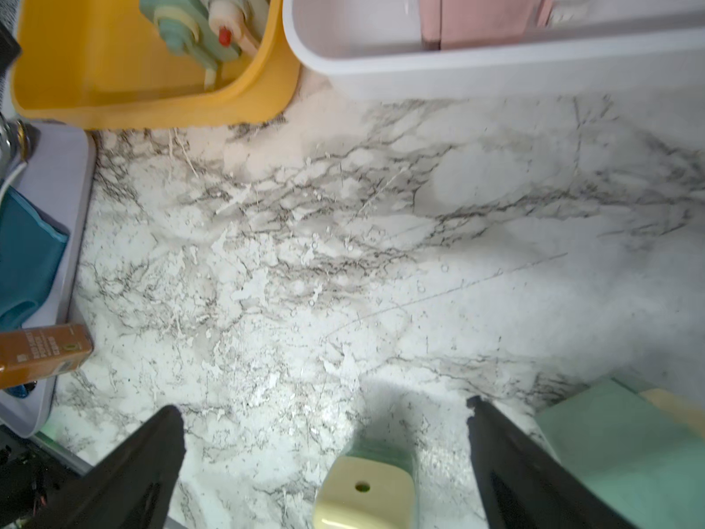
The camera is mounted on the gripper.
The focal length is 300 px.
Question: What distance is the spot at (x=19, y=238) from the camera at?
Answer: around 15.2 inches

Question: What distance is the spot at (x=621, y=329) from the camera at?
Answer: around 8.0 inches

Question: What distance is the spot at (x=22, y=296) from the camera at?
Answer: around 14.2 inches

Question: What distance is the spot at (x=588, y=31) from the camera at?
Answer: around 8.4 inches

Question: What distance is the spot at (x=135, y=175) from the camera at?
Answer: around 13.4 inches

